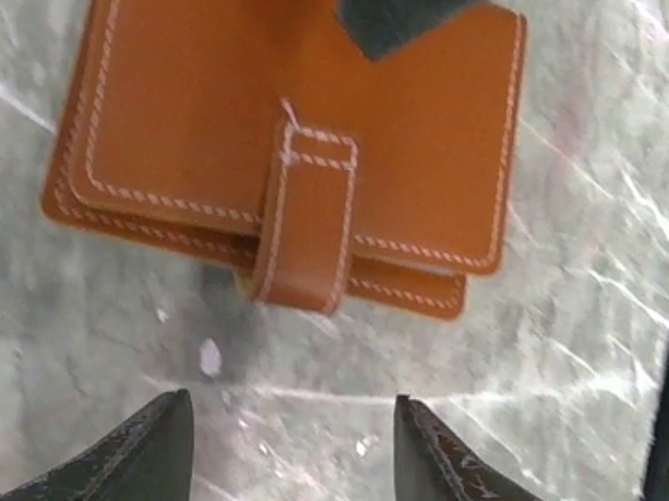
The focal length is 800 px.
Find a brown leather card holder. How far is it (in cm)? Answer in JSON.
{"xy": [302, 163], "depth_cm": 18.0}
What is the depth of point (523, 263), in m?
0.221
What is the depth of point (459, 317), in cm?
21.5
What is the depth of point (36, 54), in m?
0.178
